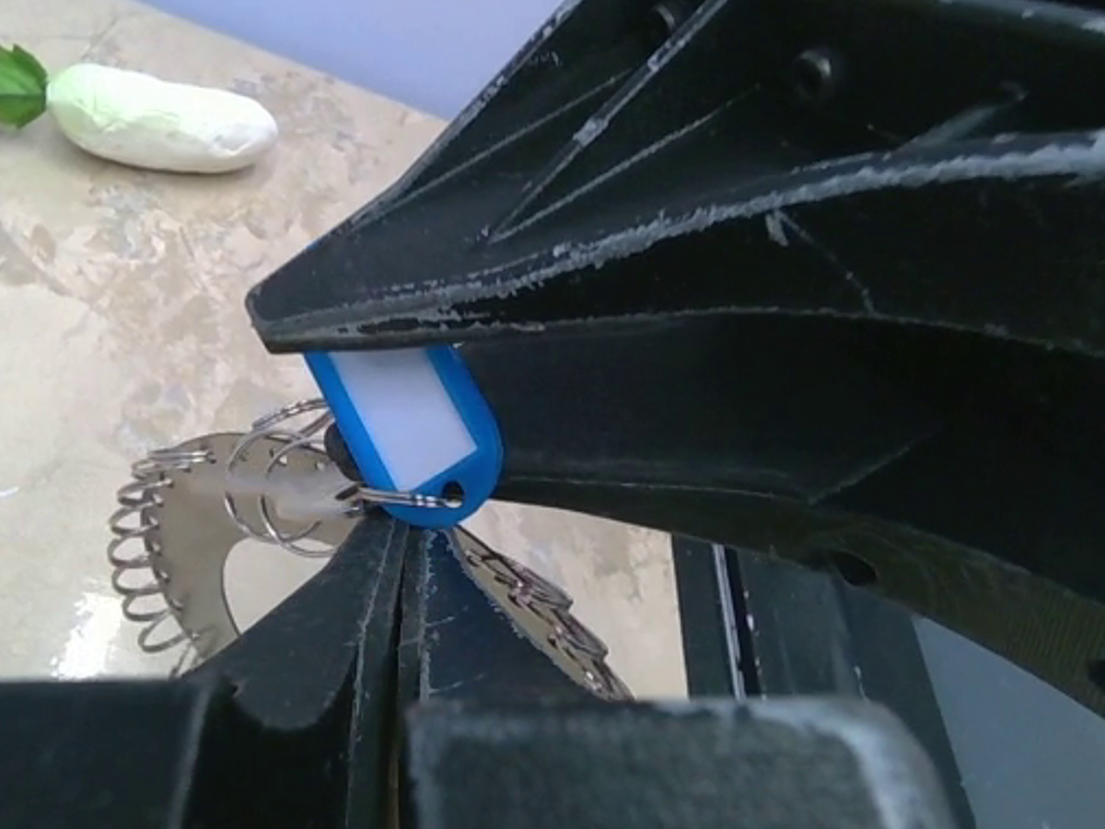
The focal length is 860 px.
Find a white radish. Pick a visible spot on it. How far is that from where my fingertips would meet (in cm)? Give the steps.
Where the fingertips would meet: at (410, 515), depth ~ 14.8 cm
White radish: at (130, 117), depth ~ 47.4 cm
Forward = object depth - fingertip depth = 47.4 - 14.8 = 32.6 cm
Right of the fingertips ~ -17.5 cm
Down from the fingertips ~ -16.8 cm
Straight-line distance = sqrt(forward**2 + right**2 + down**2) = sqrt(32.6**2 + (-17.5)**2 + (-16.8)**2) = 40.6 cm
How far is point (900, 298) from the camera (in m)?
0.08
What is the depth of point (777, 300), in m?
0.09
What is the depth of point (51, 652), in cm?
31.9
